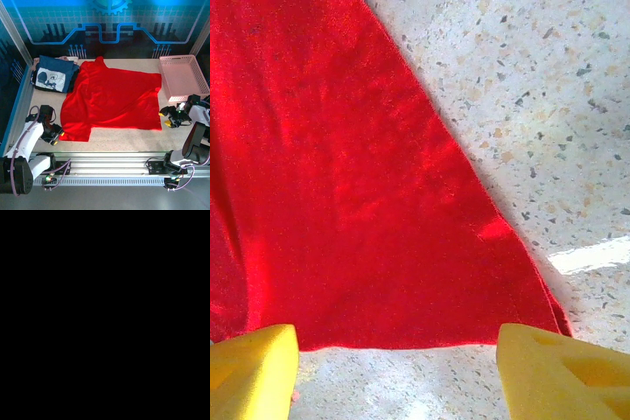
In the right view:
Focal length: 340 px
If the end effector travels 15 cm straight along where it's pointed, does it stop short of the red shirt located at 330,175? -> No
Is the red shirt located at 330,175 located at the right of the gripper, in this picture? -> No
